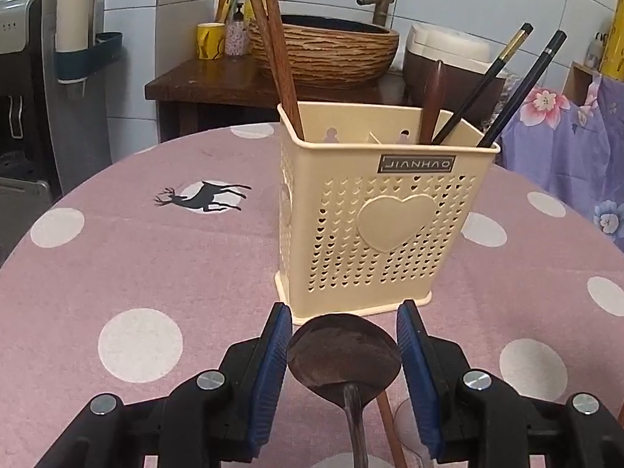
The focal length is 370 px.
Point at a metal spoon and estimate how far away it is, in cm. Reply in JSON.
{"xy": [344, 352], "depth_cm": 12.1}
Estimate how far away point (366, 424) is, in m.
0.220
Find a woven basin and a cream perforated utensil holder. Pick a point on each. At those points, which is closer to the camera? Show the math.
Woven basin: pixel (326, 49), depth ≈ 73.1 cm
Cream perforated utensil holder: pixel (380, 229), depth ≈ 24.4 cm
Depths: 24.4 < 73.1
Closer: cream perforated utensil holder
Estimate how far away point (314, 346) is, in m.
0.123
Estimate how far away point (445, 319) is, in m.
0.308
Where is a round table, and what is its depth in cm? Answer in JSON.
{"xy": [164, 271], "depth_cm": 30.2}
